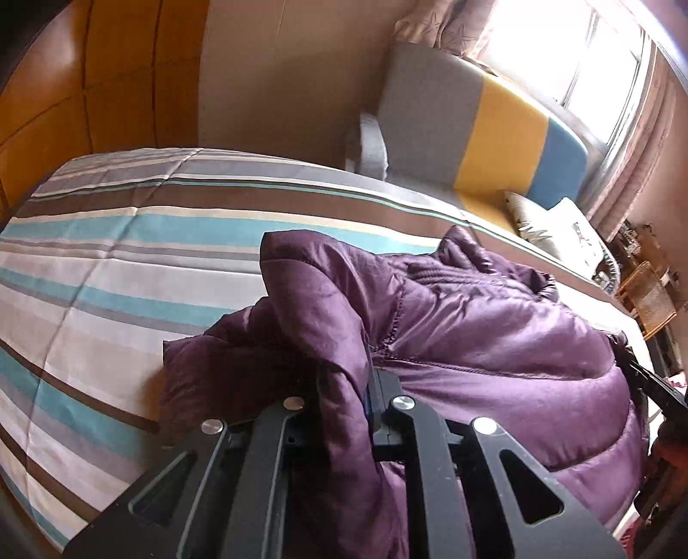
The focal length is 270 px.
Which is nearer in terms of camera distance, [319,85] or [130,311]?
[130,311]

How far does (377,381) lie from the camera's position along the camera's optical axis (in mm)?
100

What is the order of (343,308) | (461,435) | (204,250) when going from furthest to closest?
(204,250), (343,308), (461,435)

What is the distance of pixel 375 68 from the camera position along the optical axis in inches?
33.88

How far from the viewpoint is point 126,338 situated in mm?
152

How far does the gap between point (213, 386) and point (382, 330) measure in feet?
0.317

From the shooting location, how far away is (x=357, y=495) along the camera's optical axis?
7.1 centimetres

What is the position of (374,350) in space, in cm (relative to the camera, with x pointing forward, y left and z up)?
(14.5, -1.7, -3.6)

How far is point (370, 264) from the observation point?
0.152 meters

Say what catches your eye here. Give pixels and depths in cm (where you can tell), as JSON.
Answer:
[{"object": "striped bed", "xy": [108, 258]}, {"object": "purple quilted puffer jacket", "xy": [473, 327], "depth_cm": 15.7}]

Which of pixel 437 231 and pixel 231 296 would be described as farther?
pixel 437 231

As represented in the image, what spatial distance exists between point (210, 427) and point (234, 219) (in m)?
0.231

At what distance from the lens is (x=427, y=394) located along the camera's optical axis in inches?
5.38

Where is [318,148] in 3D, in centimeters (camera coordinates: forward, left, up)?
(118.5, 12.3, 68.1)

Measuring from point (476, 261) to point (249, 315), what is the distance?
203mm

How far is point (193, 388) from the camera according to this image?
115 millimetres

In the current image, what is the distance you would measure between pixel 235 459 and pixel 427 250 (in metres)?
0.262

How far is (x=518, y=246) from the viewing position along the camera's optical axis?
0.353 m
